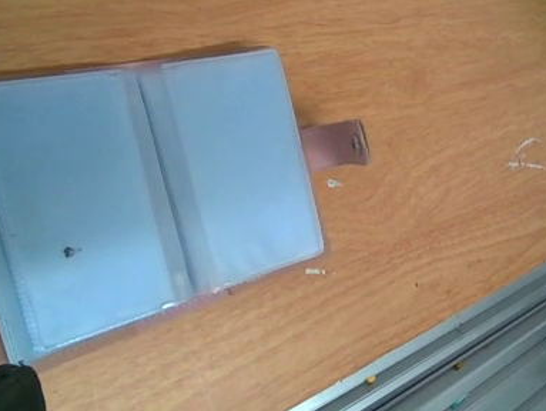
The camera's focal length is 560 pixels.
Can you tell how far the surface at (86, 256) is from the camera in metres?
From the viewpoint of this photo, the surface at (86, 256) is 0.205 m away.

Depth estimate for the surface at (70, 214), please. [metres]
From where the picture was taken, the surface at (70, 214) is about 0.202 m away.

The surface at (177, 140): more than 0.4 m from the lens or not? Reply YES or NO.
NO.

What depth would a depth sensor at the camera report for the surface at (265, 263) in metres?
From the viewpoint of this photo, the surface at (265, 263) is 0.241 m away.

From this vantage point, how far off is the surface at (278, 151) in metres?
As far as I can tell, the surface at (278, 151) is 0.244 m from the camera.

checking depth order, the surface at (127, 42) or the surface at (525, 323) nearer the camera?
In this photo, of the surface at (127, 42) and the surface at (525, 323), the one closer to the camera is the surface at (127, 42).

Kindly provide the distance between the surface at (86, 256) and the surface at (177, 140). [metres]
The real-world distance between the surface at (86, 256) and the surface at (177, 140) is approximately 0.057 m.

